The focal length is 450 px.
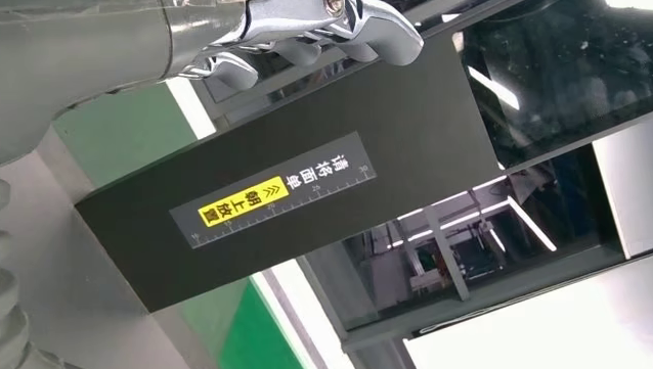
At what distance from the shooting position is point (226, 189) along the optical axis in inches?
16.75

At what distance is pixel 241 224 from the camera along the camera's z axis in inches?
17.28

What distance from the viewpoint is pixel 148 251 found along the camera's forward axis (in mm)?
458

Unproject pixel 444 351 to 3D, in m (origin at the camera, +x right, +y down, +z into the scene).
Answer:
(0.777, 1.103, 2.991)

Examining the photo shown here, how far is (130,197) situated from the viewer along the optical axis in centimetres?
43.7

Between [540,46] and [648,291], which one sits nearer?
[540,46]

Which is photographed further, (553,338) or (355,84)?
(553,338)

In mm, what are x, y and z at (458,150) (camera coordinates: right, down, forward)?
(116, -30, 399)

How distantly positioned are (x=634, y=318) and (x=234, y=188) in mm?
3220

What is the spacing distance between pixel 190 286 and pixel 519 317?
112.67 inches

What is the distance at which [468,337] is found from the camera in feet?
9.681

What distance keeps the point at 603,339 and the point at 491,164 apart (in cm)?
310.5

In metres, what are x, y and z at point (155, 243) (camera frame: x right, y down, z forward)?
(-0.179, 0.062, 0.454)

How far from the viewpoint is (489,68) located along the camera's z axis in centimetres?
37.3

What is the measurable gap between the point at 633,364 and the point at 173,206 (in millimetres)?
3426

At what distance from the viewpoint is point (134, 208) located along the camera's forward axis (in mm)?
440

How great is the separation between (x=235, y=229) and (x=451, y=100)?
237mm

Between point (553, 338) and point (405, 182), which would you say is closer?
point (405, 182)

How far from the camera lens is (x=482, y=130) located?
0.390 m

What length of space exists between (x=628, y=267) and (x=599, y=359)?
2.110ft

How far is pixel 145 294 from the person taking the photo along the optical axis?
47.9 centimetres
